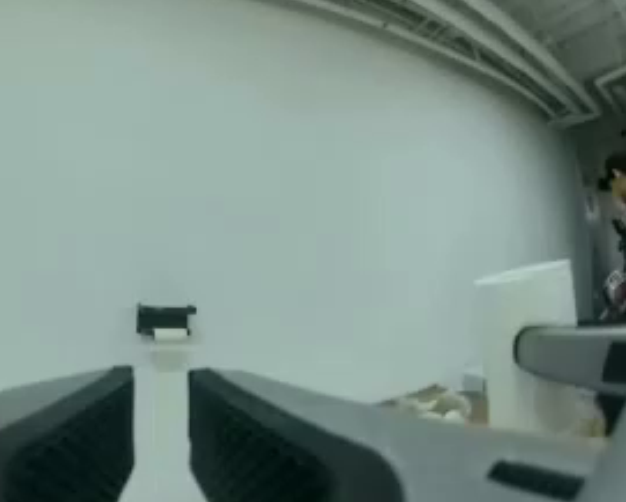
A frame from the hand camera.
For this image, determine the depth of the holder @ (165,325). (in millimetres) 1044 mm
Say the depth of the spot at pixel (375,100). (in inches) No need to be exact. 70 in
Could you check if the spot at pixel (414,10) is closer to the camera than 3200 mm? yes
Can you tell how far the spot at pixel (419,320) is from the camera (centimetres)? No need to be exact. 186 cm
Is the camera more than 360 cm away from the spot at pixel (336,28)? no
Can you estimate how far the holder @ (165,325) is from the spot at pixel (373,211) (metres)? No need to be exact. 1.05 m
